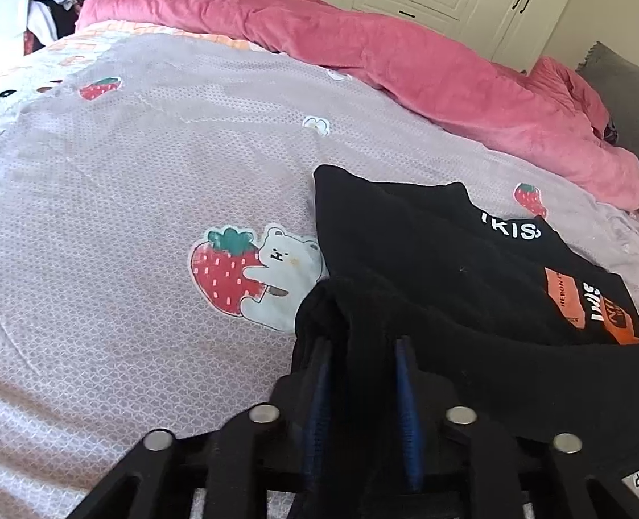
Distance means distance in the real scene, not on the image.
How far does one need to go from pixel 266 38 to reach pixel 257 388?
0.63 metres

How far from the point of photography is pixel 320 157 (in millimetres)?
336

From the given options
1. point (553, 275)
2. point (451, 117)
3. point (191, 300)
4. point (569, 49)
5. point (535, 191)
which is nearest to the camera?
point (191, 300)

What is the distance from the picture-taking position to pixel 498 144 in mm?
501

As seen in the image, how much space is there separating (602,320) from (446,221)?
19.7cm

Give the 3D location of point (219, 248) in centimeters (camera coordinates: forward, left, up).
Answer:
(22.7, 6.6, 0.7)

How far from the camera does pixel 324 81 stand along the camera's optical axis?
482 millimetres

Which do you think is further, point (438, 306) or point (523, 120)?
point (523, 120)

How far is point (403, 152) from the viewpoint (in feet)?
1.31

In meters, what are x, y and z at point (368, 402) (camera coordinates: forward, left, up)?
(0.107, -0.015, -0.047)

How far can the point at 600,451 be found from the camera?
0.440 feet

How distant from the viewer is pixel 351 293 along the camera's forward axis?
13.1 cm

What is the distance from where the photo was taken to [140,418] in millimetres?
133

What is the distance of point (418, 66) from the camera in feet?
1.70

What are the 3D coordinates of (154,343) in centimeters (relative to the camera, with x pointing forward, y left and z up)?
(16.4, 8.7, -4.2)

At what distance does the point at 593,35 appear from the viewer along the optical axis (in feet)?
5.48

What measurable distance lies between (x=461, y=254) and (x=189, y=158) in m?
0.24

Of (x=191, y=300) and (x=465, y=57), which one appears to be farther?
(x=465, y=57)

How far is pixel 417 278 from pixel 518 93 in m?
0.51

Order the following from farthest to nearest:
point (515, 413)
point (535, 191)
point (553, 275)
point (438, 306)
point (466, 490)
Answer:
1. point (535, 191)
2. point (553, 275)
3. point (438, 306)
4. point (515, 413)
5. point (466, 490)

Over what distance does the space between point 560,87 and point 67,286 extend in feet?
4.71

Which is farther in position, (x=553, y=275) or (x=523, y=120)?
(x=523, y=120)

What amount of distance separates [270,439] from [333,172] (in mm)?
238
